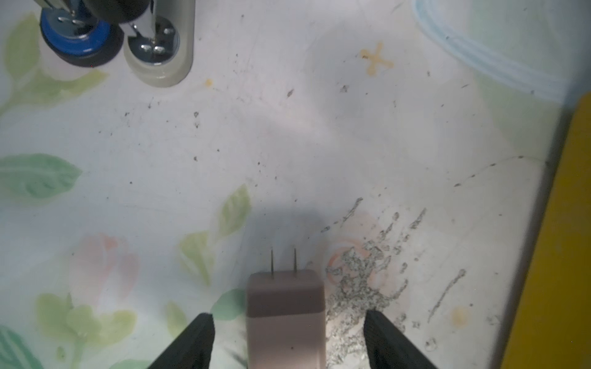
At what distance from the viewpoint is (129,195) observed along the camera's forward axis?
125mm

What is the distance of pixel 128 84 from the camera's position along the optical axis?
128 millimetres

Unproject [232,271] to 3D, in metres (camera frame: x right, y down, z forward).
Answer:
(-0.035, 0.044, 0.128)

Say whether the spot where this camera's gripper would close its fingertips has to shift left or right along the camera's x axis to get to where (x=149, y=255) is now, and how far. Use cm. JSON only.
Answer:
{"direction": "left", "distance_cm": 8.4}

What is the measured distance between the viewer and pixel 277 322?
102mm

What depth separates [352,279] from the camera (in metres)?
0.133

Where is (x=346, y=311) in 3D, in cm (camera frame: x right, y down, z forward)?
(3.6, 7.0, 13.2)

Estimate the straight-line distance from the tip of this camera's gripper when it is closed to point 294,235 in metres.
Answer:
0.046

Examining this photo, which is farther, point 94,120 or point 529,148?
point 529,148

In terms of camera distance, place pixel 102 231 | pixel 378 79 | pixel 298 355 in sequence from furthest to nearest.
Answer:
pixel 378 79 > pixel 102 231 > pixel 298 355

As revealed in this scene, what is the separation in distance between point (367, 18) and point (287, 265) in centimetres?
16.9

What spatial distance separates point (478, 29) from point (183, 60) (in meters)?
0.208

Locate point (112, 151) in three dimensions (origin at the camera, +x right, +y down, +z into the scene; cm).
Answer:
(-10.7, -2.5, 12.5)

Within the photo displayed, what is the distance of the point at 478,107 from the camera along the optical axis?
148mm

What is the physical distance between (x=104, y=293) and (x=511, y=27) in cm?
32.4

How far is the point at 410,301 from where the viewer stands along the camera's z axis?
0.135 metres

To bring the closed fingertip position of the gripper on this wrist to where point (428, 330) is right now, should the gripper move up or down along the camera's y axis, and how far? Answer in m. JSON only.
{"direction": "down", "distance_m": 0.032}

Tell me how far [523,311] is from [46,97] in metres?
0.326

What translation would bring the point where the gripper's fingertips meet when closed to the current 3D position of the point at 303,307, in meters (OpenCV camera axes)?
(0.007, 0.002, 0.009)

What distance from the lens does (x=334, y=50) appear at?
0.142 meters

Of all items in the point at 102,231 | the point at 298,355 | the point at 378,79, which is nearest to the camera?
the point at 298,355

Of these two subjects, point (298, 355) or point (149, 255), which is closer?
point (298, 355)

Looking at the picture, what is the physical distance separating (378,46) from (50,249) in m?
0.240

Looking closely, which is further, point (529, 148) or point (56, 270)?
point (529, 148)

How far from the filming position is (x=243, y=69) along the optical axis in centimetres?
13.6

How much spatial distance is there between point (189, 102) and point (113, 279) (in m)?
0.109

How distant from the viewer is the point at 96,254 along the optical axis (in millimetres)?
122
